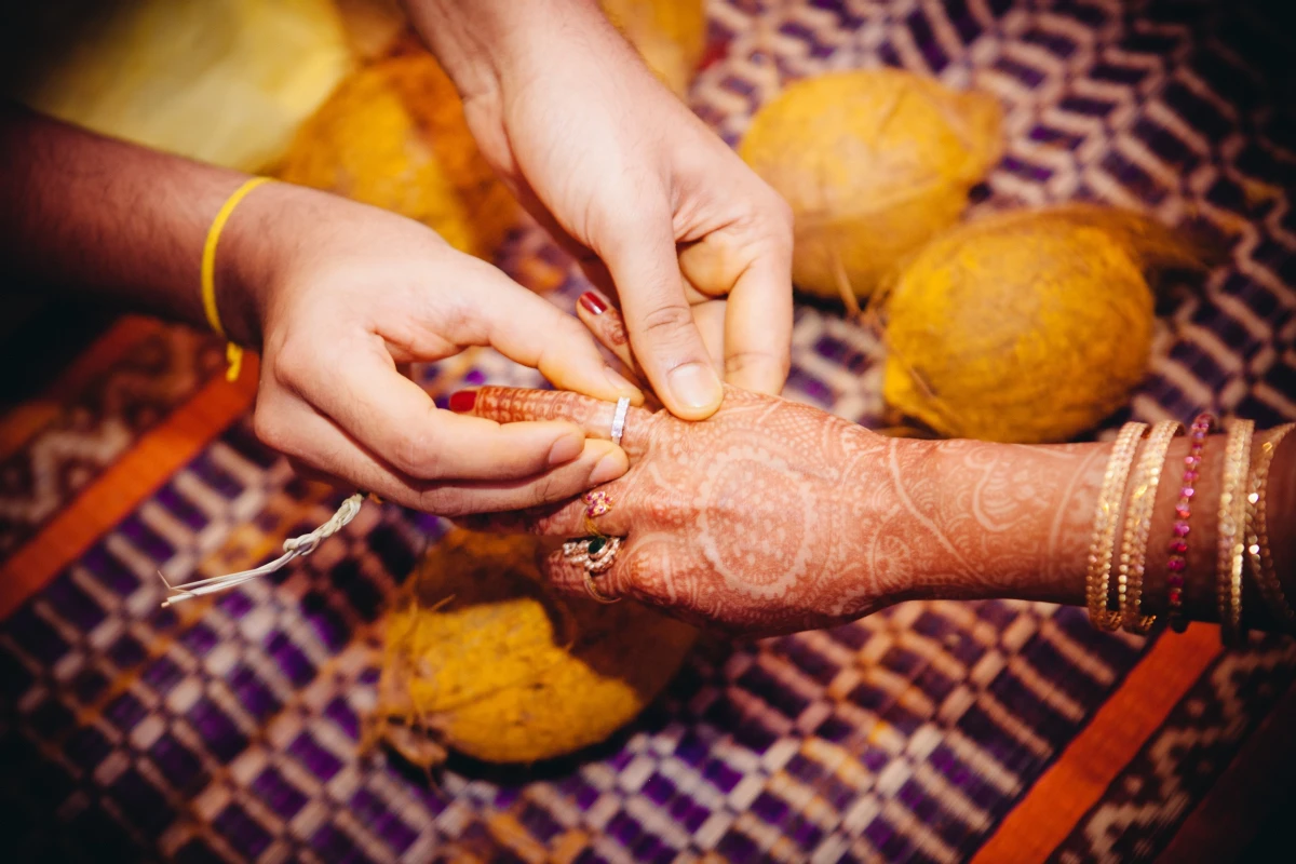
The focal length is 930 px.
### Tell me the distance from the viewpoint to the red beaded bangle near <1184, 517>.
0.253m

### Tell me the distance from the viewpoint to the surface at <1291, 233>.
0.454m

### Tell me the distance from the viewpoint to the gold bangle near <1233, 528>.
0.246m

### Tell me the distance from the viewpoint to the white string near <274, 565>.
0.297m

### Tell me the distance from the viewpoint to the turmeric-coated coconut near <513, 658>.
0.356m

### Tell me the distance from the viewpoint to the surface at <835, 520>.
0.300m

